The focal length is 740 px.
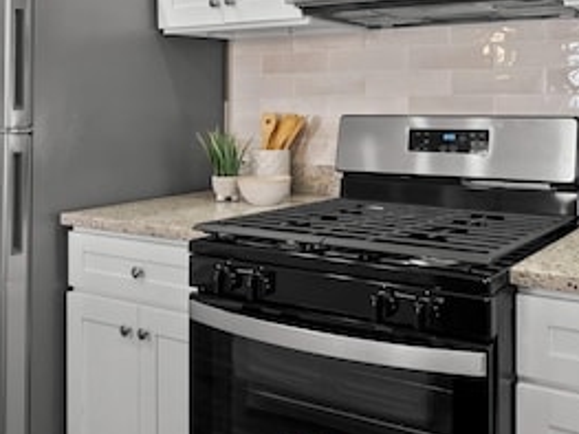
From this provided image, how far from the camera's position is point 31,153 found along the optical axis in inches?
89.8

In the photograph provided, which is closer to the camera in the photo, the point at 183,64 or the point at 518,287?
the point at 518,287

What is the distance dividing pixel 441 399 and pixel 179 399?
89 centimetres

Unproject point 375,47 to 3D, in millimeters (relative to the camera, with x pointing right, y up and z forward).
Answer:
(281, 555, 2380)

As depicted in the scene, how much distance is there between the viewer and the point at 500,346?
1415mm

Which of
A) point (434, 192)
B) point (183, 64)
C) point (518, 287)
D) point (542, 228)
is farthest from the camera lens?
point (183, 64)

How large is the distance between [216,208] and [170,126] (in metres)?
0.43

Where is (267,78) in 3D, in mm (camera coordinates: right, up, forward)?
(-70, 500, 2699)

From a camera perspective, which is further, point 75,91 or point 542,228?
point 75,91

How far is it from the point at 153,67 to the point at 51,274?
73cm

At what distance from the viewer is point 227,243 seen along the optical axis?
184cm

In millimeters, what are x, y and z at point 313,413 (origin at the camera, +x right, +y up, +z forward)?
(63, -429, 1685)

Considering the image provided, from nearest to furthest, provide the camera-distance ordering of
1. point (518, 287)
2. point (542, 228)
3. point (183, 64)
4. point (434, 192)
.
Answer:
point (518, 287), point (542, 228), point (434, 192), point (183, 64)

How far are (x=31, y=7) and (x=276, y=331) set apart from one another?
1194 mm

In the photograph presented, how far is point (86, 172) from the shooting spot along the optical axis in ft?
7.97

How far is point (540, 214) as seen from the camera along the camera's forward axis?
1.90 meters

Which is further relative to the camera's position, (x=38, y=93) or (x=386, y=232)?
(x=38, y=93)

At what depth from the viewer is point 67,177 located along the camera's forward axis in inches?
93.6

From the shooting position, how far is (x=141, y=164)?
8.49ft

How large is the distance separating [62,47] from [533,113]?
54.5 inches

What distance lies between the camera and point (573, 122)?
1.84 m

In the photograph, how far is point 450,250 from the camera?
59.7 inches

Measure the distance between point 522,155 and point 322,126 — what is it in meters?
0.83
